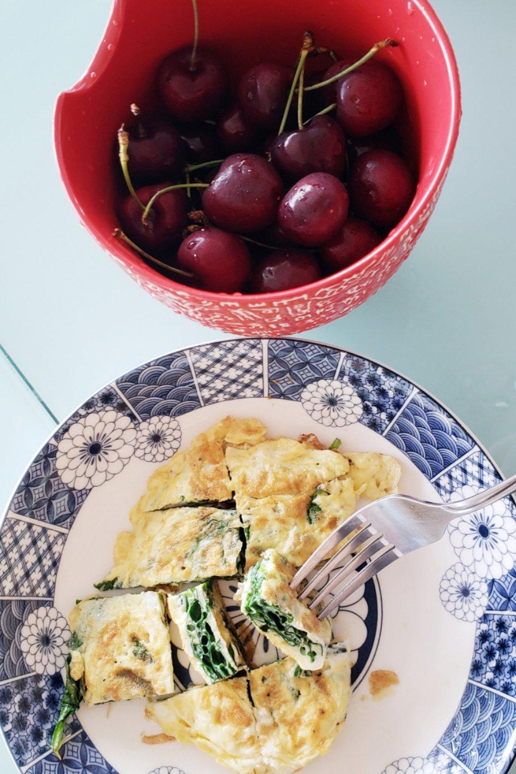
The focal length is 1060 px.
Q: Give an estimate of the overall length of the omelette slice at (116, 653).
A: The longest visible dimension of the omelette slice at (116, 653) is 0.081 m.
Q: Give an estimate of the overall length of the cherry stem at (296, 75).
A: The longest visible dimension of the cherry stem at (296, 75) is 0.040 m.
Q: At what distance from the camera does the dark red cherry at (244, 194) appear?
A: In camera coordinates, the dark red cherry at (244, 194) has a depth of 0.396 m.
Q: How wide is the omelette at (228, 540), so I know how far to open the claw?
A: Measured across, the omelette at (228, 540) comes to 0.137 m.
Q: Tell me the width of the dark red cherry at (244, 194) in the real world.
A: The span of the dark red cherry at (244, 194) from edge to edge is 0.027 m.
